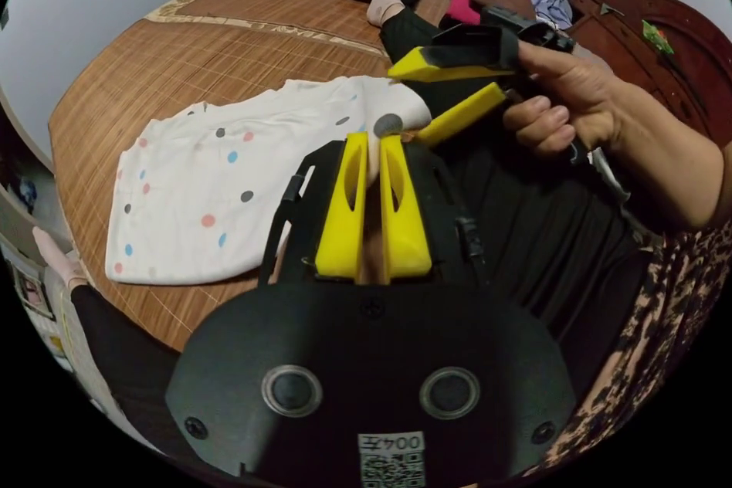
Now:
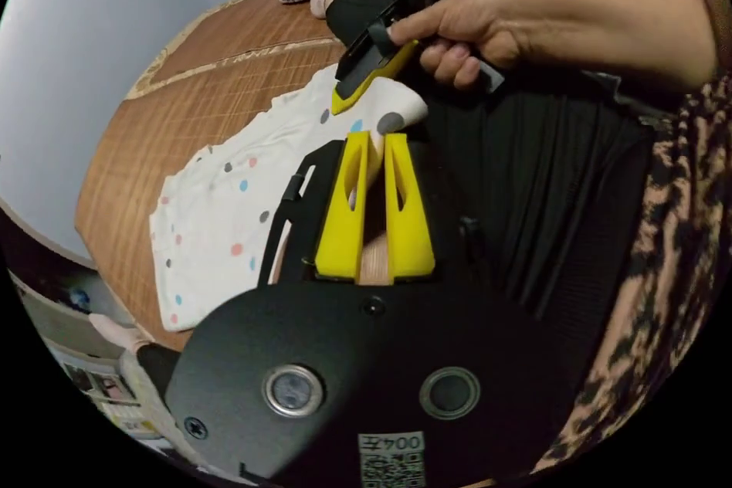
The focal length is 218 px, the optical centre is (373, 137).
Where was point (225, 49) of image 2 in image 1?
[265, 13]
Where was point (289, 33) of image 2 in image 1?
[338, 26]
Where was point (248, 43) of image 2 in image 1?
[292, 17]
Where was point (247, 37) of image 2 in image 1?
[292, 11]
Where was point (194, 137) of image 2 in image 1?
[206, 90]
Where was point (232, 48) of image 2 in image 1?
[274, 15]
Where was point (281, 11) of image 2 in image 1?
[334, 0]
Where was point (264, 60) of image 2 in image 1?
[305, 42]
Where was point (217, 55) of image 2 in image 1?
[255, 16]
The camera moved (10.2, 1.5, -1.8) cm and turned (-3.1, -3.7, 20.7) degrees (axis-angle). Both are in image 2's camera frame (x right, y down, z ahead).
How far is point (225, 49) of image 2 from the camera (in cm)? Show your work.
Same point in image 1: (265, 13)
Lens distortion: too large to triangulate
Depth ≈ 88.2 cm
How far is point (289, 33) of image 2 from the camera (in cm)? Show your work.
Same point in image 1: (338, 26)
Lens distortion: too large to triangulate
Depth ≈ 81.3 cm
